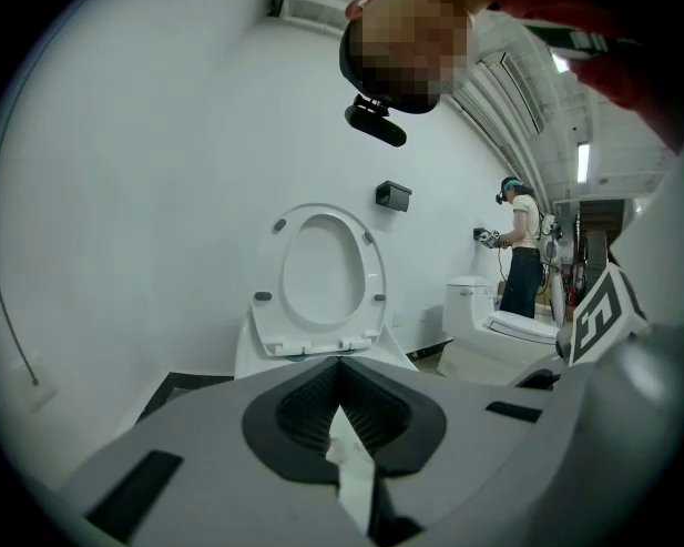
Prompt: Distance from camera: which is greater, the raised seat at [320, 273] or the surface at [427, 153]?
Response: The surface at [427, 153]

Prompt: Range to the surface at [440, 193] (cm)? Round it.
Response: 107 centimeters

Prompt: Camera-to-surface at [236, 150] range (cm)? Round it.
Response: 57 centimeters

